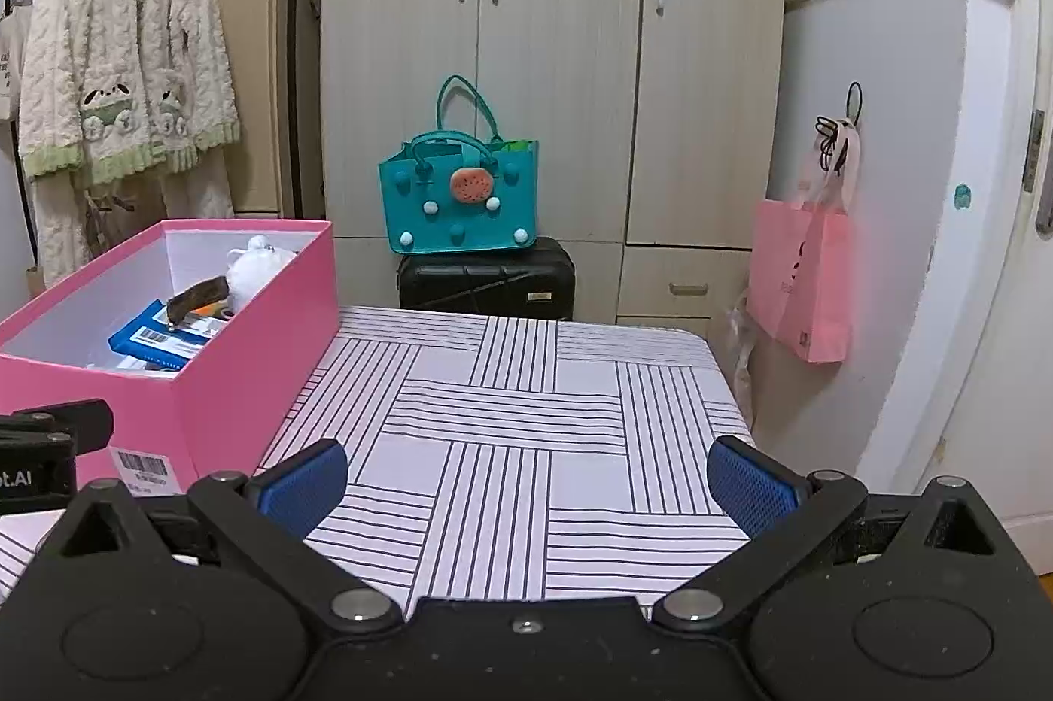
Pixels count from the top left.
Operator: Does the teal bag @ (451, 190) measure more than 0.48 m in width? Format: JSON
Robot: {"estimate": false}
Operator: Relative to the teal bag @ (451, 190), how far left/right, up/down and forward/back is the black suitcase @ (531, 282), using the camera's directions? I need it in m. Positive means right and up and forward. Format: JSON
Robot: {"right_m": 0.151, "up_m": -0.170, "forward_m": 0.067}
